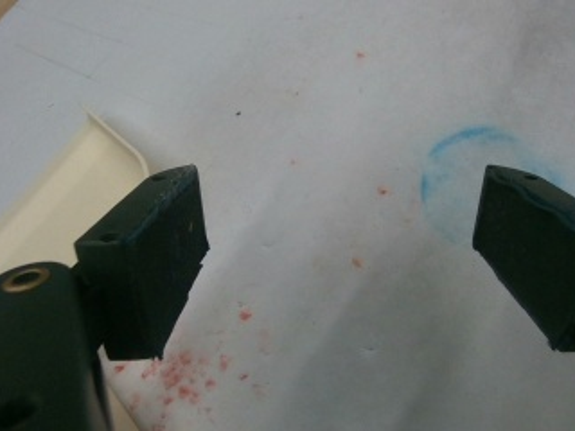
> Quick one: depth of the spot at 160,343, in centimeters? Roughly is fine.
Looks like 9 cm.
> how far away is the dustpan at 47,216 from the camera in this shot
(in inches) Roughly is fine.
That's 8 in.
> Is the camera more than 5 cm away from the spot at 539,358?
Yes
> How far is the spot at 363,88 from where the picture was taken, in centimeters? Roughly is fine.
It's about 17 cm away.
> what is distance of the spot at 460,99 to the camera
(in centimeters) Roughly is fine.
Roughly 15 cm from the viewpoint.
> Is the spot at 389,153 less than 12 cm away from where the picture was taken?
No
